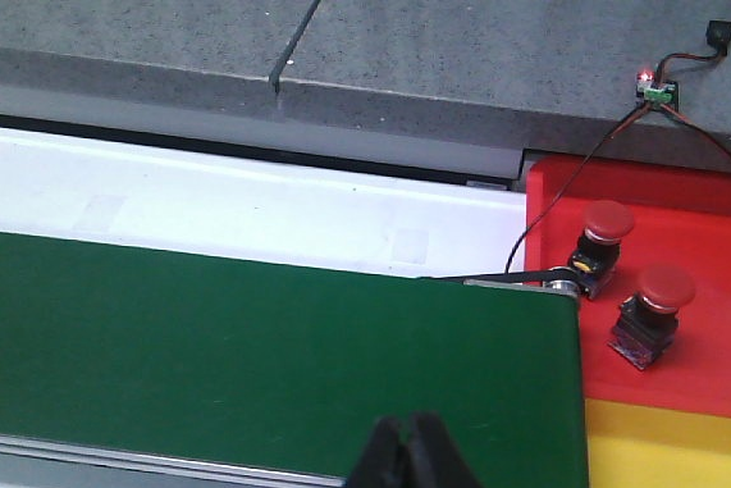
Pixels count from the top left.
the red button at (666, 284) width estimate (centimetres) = 3.6
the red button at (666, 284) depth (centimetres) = 42.4
